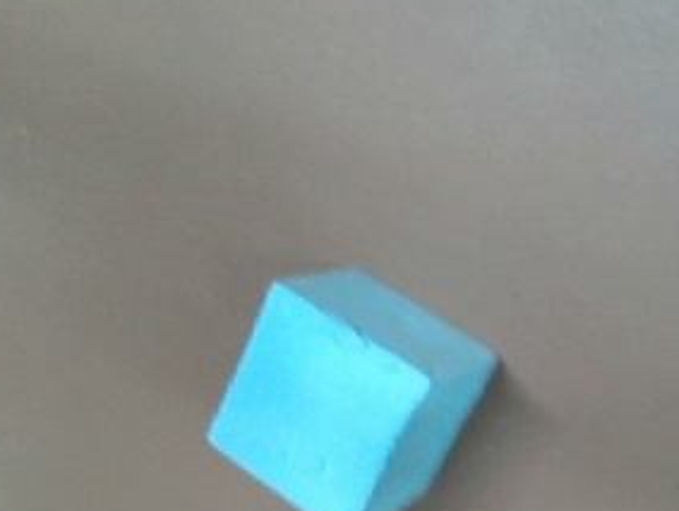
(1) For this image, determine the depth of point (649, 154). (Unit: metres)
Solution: 0.292 m
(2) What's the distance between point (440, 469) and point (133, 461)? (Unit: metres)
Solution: 0.145 m
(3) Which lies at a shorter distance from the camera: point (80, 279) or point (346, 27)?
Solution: point (346, 27)
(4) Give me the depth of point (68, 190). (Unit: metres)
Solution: 0.409 m
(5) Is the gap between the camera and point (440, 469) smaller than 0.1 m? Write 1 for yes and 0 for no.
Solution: 0
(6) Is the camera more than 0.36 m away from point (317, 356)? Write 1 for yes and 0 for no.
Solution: 0
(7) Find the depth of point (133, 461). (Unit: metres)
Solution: 0.399 m
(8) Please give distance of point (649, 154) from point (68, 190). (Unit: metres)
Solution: 0.243 m
